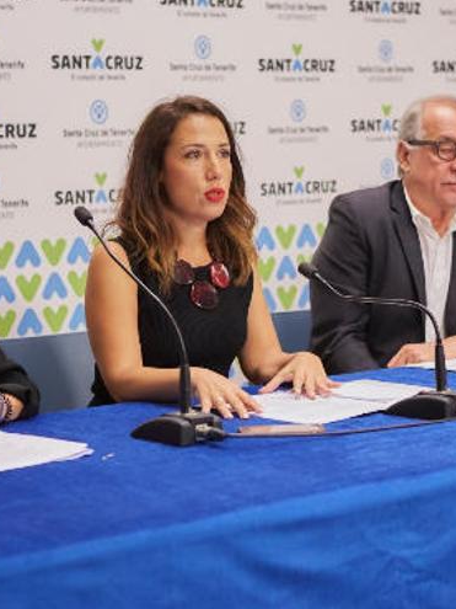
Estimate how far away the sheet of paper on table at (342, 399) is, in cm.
279.4
